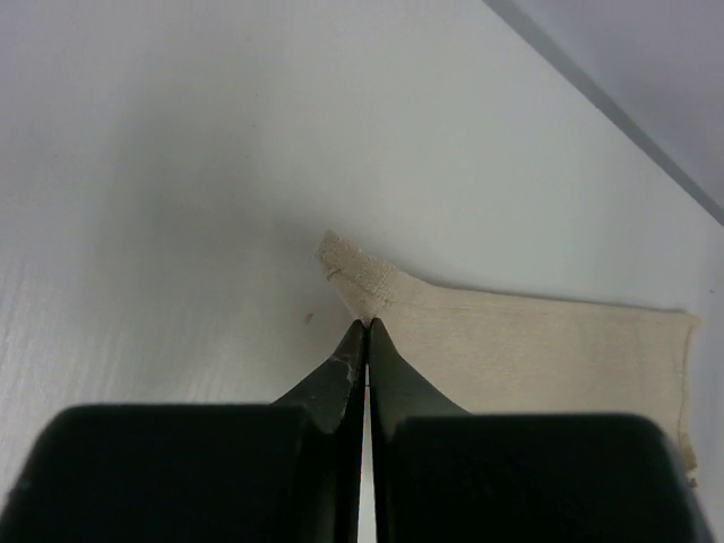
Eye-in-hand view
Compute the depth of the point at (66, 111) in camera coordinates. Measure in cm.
The point at (66, 111) sits about 14.8cm away.

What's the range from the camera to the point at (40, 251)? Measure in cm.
The point at (40, 251) sits about 14.5cm away.

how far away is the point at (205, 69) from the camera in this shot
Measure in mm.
The camera is 173mm from the point at (205, 69).

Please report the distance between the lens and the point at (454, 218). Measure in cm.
25.4cm, roughly.

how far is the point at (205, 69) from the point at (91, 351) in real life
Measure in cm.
Straight line: 11.4cm.

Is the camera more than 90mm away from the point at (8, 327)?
yep

